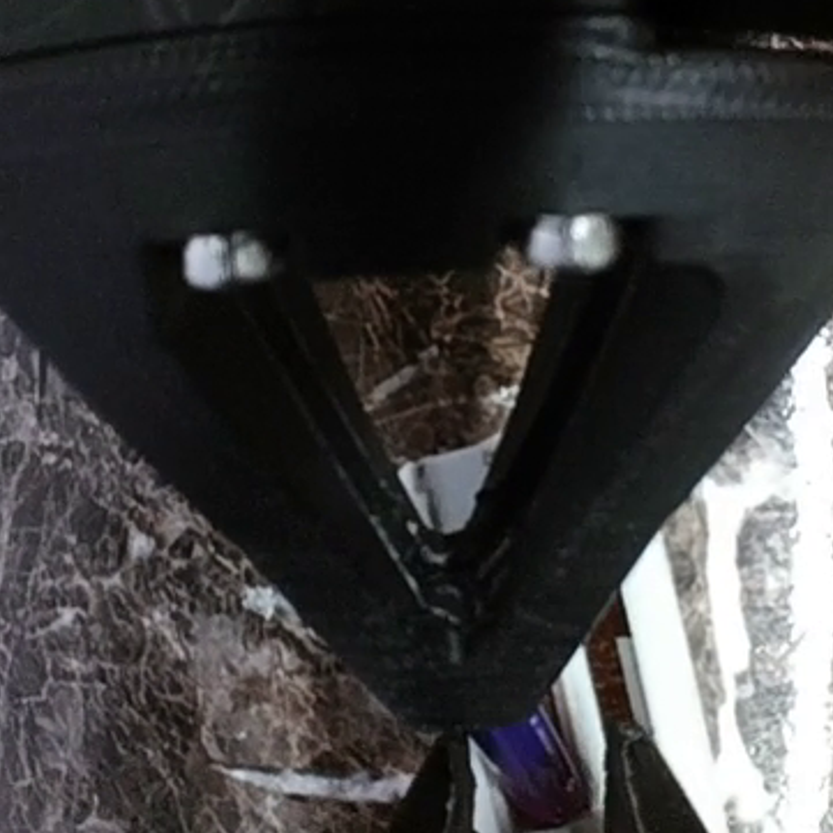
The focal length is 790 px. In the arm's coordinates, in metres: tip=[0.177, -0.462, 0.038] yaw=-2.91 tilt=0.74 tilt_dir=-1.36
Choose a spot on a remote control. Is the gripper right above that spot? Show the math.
Remote control: at (679, 670)
Where the gripper would land: (541, 726)
Gap right in the image ≈ 0.023 m
Gap up in the image ≈ 0.009 m
Image right, in the arm's axes = (cos(yaw), sin(yaw)) = (cos(-2.91), sin(-2.91)) = (-0.973, -0.230)
Image up, in the arm's axes = (-sin(yaw), cos(yaw)) = (0.230, -0.973)
Move = gap right × image right + gap up × image up = 0.023 × (-0.973, -0.230) + 0.009 × (0.230, -0.973) = (-0.020, -0.014) m
New position = tip + move = (0.177, -0.462) + (-0.020, -0.014) = (0.157, -0.476) m
Distance to move = √((-0.020)² + (-0.014)²) = 0.024 m
Lined up (within 0.02 m)? 0.024 ≥ 0.02, so no
